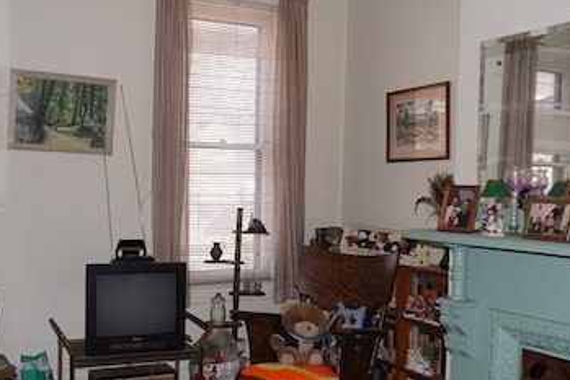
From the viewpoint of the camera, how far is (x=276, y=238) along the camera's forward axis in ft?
16.1

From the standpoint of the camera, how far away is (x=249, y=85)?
4965mm

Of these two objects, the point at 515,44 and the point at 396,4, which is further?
the point at 396,4

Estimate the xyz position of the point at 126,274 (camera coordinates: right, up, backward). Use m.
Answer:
(-0.86, -0.46, -3.87)

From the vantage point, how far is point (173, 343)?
3944 millimetres

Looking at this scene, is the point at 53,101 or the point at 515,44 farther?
the point at 53,101

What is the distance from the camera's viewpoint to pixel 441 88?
440cm

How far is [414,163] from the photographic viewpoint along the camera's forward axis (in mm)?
4615

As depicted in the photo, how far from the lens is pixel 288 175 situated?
194 inches

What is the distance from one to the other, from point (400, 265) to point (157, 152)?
1.63 m

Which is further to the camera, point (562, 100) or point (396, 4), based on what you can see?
point (396, 4)

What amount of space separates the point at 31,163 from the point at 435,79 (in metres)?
2.48

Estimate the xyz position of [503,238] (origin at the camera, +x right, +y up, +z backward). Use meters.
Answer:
(0.91, -0.21, -3.05)

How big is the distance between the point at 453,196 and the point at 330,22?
221cm

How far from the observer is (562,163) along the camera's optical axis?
123 inches

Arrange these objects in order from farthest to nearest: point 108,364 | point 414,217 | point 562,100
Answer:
point 414,217 → point 108,364 → point 562,100

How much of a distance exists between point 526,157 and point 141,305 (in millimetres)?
2108

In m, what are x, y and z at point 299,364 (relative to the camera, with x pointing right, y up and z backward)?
(0.08, -0.97, -3.99)

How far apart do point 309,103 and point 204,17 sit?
3.15 ft

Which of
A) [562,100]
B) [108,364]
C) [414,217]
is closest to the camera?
[562,100]

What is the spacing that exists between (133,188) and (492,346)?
236 cm

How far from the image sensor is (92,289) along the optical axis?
376 cm

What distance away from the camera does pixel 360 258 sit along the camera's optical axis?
13.3 ft
